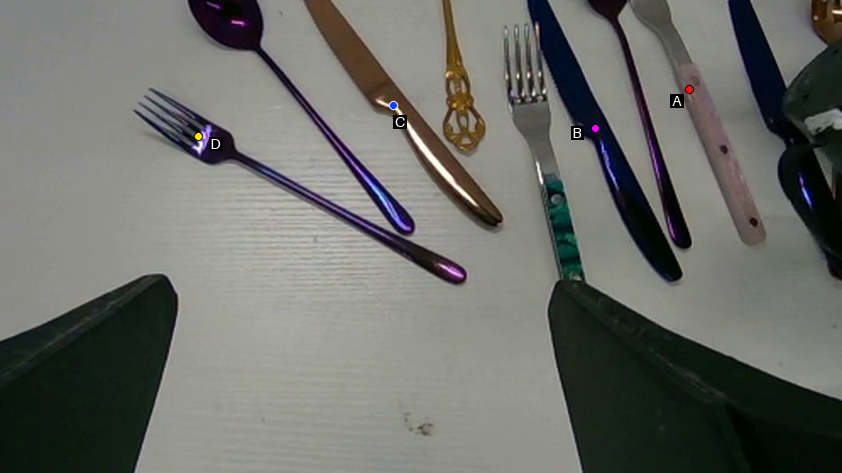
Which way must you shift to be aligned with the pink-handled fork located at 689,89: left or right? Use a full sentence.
To grasp the pink-handled fork located at 689,89, the jaws have to slide right.
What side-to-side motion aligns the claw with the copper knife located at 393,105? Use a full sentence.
The sideways correction needed to align the end effector with the copper knife located at 393,105 is 1 cm right.
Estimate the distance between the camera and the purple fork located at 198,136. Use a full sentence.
The purple fork located at 198,136 lies at roughly 39 cm from the camera.
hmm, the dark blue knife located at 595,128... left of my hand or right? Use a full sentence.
The side of the gripper that the dark blue knife located at 595,128 is on is the right.
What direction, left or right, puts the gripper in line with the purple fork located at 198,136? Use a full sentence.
In the photo, the purple fork located at 198,136 is found to the left of the gripper.
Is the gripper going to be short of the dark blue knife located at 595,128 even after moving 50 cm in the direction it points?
No
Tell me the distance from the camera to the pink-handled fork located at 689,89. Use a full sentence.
The picture puts the pink-handled fork located at 689,89 at a depth of 40 cm.
